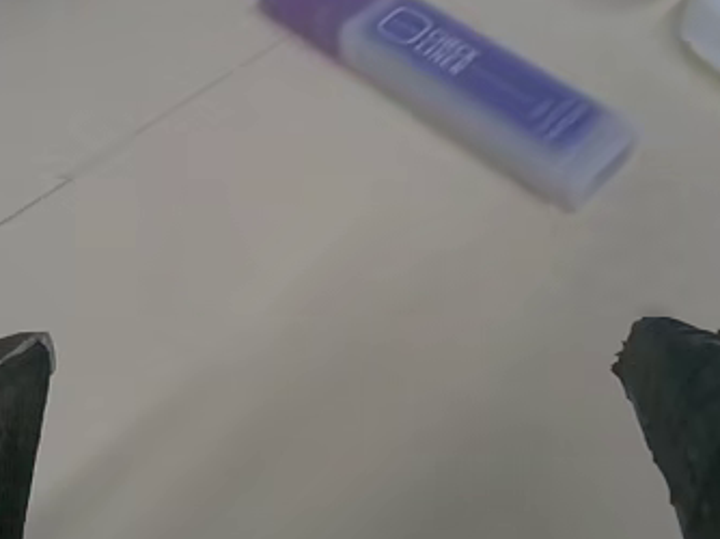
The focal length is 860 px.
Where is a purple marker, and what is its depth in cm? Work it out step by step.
Pixel: (447, 74)
Opposite edges: (414, 112), (466, 27)
Span in the image = √((466 − 414)² + (112 − 27)²) = 100 px
Real span ≈ 2.6 cm
Distance from the camera = focal length × real span ÷ span in the image = 860 × 2.6 ÷ 100 = 22.4 cm
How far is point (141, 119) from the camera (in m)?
0.24
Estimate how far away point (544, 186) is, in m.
0.21
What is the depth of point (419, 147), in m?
0.22
